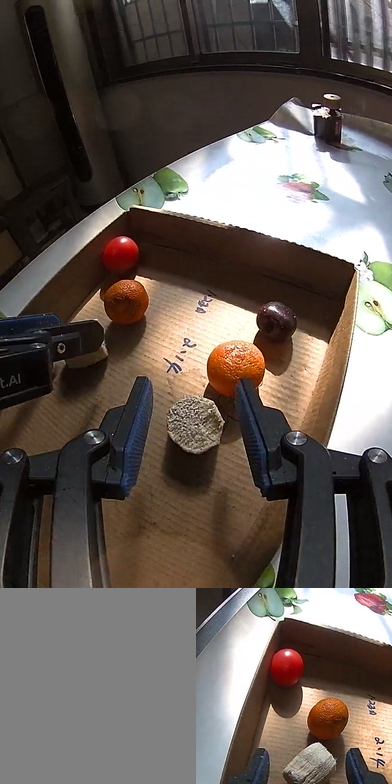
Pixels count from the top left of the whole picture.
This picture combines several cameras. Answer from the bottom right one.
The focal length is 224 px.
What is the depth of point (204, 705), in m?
0.163
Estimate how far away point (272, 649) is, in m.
0.187
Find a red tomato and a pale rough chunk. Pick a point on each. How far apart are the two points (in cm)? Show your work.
Red tomato: pixel (286, 667), depth ~ 18.2 cm
Pale rough chunk: pixel (309, 774), depth ~ 13.8 cm
Gap in the image plane ~ 7.6 cm
Depth gap = 18.2 - 13.8 = 4.4 cm
Total distance = sqrt(gap in the image plane**2 + depth gap**2) = sqrt(7.6**2 + 4.4**2) = 8.8 cm
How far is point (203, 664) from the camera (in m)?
0.170
